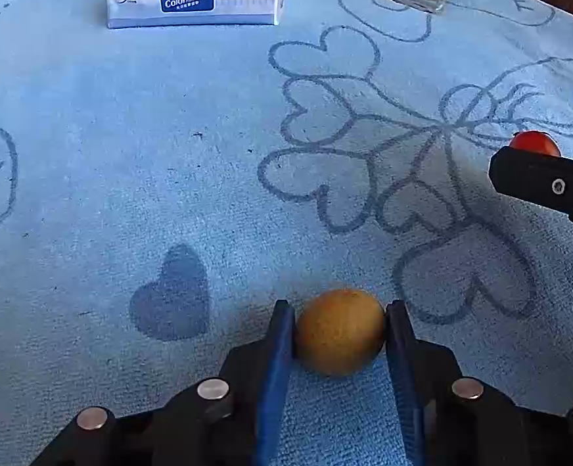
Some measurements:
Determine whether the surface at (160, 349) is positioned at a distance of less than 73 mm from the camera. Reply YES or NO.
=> NO
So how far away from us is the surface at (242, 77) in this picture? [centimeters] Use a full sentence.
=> The surface at (242, 77) lies at roughly 21.6 cm from the camera.
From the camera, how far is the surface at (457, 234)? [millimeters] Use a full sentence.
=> The distance from the camera to the surface at (457, 234) is 159 mm.
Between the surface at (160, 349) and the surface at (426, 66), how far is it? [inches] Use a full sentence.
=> The surface at (426, 66) and the surface at (160, 349) sit about 8.9 in from each other.
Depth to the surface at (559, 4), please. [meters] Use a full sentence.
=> In camera coordinates, the surface at (559, 4) has a depth of 0.824 m.
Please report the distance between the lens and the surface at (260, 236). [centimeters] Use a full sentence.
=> Measured from the camera, the surface at (260, 236) is 15.6 cm away.
